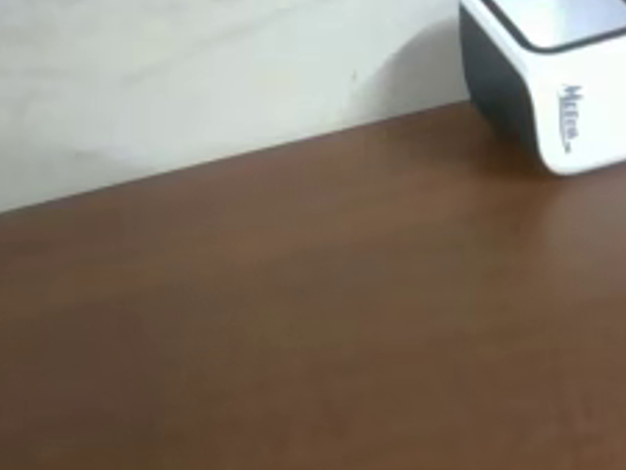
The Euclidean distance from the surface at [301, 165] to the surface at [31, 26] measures 199 mm.
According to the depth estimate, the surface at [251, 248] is 517 mm from the camera.
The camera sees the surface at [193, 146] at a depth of 634 mm.
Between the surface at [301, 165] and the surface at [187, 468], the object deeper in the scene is the surface at [301, 165].
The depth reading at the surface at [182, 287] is 491 mm.
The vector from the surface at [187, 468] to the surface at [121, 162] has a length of 315 mm.
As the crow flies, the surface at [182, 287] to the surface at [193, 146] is 170 mm.
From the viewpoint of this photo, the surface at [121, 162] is 629 mm away.
